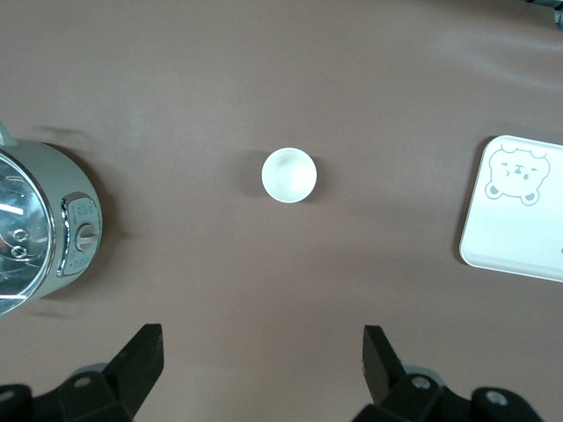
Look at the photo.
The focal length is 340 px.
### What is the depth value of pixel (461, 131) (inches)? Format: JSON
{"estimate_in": 21.8}

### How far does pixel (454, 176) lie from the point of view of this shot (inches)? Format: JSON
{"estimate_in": 22.2}

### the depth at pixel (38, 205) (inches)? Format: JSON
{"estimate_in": 19.3}

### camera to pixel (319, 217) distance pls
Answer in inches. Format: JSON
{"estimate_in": 22.5}

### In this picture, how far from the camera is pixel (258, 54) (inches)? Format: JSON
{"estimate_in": 21.2}

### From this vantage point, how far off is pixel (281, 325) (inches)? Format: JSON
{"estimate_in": 23.4}

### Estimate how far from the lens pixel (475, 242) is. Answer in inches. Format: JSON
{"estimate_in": 22.5}

